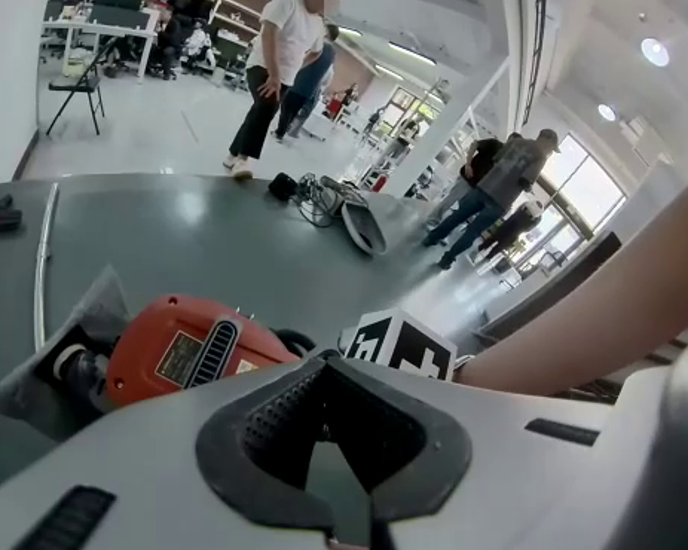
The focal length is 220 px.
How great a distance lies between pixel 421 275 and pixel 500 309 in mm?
901

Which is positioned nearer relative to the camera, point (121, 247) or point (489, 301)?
point (121, 247)

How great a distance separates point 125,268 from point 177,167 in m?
1.344

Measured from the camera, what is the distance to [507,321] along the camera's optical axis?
5.336 ft

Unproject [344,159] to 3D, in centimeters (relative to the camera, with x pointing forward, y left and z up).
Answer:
(390.0, -2.7, 217.4)

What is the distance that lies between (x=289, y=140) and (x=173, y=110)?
67.49 inches

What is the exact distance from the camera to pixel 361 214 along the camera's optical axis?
1.663 meters

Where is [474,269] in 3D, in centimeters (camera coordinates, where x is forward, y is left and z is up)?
(307.9, -190.8, 4.3)

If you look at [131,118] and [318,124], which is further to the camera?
[318,124]

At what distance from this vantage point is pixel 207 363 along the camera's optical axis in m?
0.209

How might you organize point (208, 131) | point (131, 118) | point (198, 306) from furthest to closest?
point (208, 131)
point (131, 118)
point (198, 306)

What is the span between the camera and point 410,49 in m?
3.044

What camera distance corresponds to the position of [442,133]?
2419 millimetres

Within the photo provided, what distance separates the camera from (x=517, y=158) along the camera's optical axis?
1599 millimetres

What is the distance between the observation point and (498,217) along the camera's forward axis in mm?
1913

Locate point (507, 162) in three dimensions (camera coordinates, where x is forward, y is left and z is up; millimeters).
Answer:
(1676, -1524, 976)

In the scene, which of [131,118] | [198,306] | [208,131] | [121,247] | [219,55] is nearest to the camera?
[198,306]

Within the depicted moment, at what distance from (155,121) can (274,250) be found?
2238mm

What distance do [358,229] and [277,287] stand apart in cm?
89.9

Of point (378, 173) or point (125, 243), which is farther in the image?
point (378, 173)

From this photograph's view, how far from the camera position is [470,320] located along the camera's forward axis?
187.7cm

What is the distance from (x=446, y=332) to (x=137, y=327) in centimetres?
165.5

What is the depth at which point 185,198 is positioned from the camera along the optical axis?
0.873m
